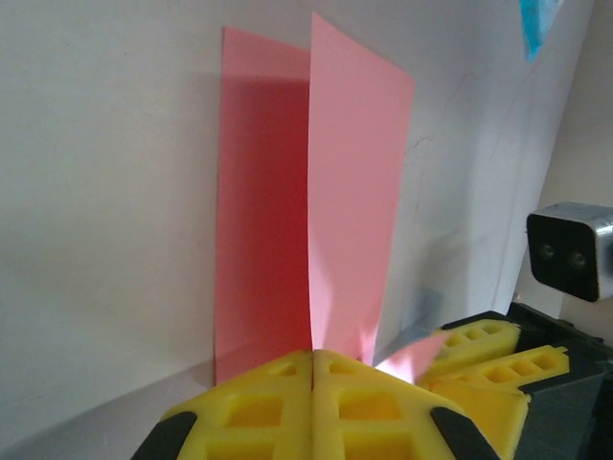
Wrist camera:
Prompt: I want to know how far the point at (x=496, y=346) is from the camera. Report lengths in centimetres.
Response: 18.7

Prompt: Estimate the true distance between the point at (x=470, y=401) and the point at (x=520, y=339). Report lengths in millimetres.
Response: 59

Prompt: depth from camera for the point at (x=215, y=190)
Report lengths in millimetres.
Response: 93

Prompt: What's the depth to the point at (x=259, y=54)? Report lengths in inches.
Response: 3.7

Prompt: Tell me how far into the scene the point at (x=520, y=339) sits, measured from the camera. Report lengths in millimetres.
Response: 193

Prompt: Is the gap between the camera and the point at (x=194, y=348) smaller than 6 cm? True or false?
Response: False

